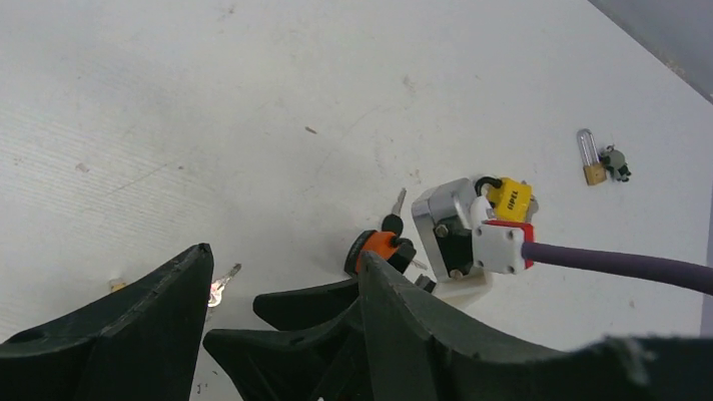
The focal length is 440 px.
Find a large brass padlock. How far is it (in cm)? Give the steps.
Position in the image: (593, 167)
Endpoints: (581, 130), (598, 184)
Apparent span = sqrt((598 - 581)^2 + (184 - 130)^2) = 57 px
Physical span: about 7.4 cm
Depth = focal length * physical span / apparent span = 440 * 7.4 / 57 = 57.1 cm
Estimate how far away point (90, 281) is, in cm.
31.5
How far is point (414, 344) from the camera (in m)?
0.076
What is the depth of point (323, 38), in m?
0.414
